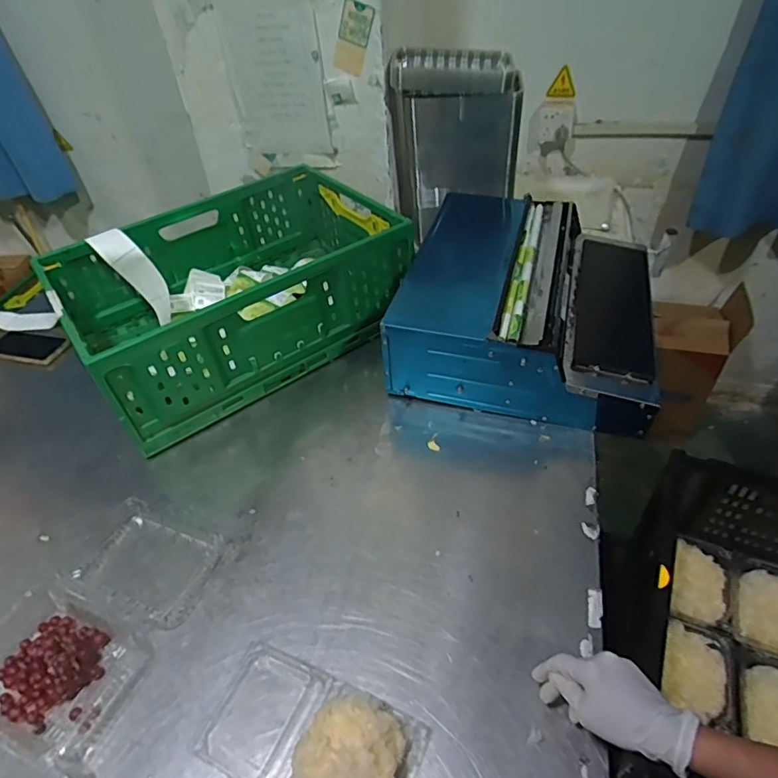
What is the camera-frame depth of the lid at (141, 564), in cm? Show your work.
Edges: (75, 569), (183, 621)
Physical size across the line of sight ≈ 16.9 cm
Size in the image = √((183 − 75)² + (621 − 569)²) = 120 px
Focal length ≈ 520 px
Depth = focal length × physical size / size in the image = 520 × 16.9 / 120 = 73.2 cm
